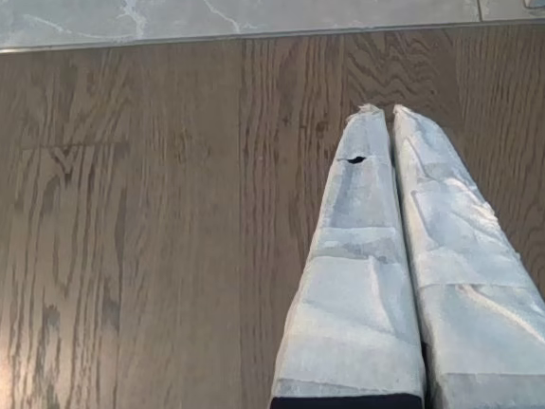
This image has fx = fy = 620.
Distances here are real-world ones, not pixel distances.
A straight line from the spot at x=31, y=124 to the spot at x=43, y=282 would be 19.0 centimeters long.
Straight-line distance, the spot at x=520, y=185 to the spot at x=162, y=288: 41.2 centimeters.
The picture puts the spot at x=31, y=124 at a depth of 75.4 centimeters.
The camera is separated from the spot at x=520, y=185 by 67.1 centimeters.
The camera is separated from the spot at x=323, y=120 by 71.7 centimeters.
Looking through the camera, the spot at x=99, y=171 is about 72.9 centimeters away.
The estimated depth of the spot at x=38, y=171 from the camera is 73.7 centimeters.
